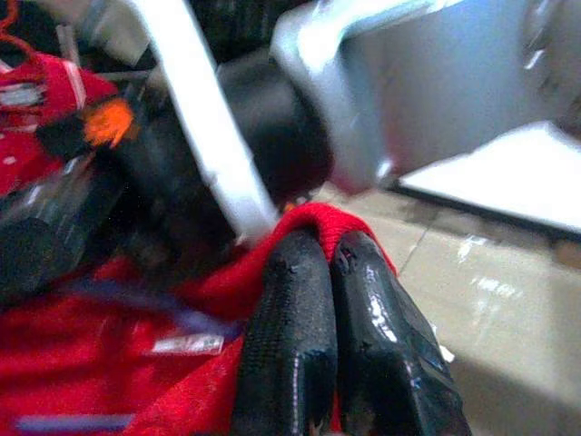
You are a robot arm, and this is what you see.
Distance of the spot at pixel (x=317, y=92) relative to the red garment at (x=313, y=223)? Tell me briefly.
About 3.1 centimetres, straight-line.
